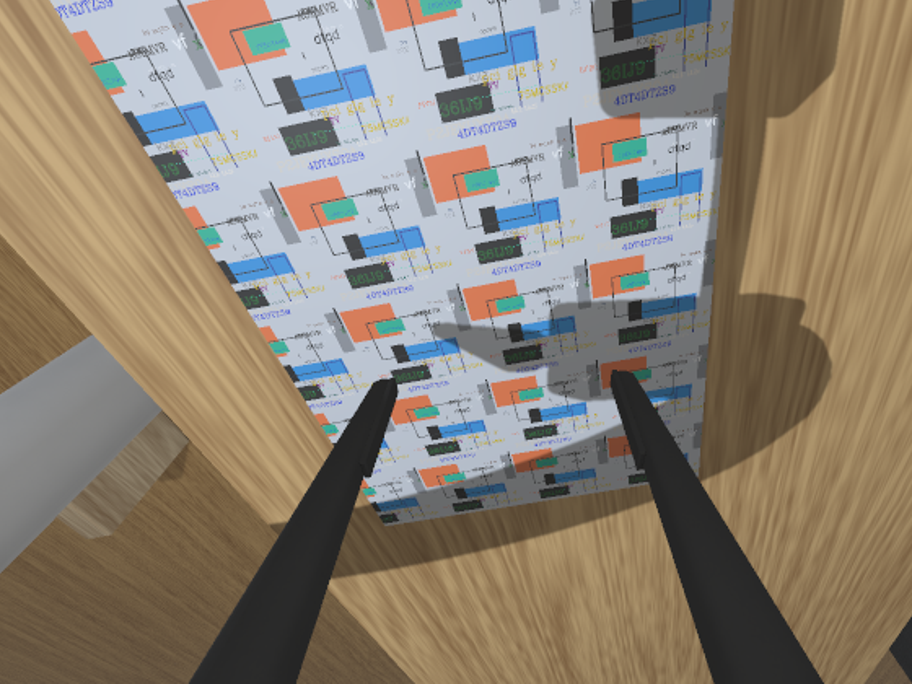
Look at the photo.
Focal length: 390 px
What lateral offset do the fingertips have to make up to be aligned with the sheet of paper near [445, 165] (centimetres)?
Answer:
Looks like 2.2 cm left.
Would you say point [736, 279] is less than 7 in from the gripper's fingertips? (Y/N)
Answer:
Y
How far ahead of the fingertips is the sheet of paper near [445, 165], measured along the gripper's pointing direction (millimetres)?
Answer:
About 43 mm, forward only.
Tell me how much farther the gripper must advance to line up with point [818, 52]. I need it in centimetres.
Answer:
I'd say 4.8 cm.
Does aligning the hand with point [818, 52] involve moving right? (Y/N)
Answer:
Y
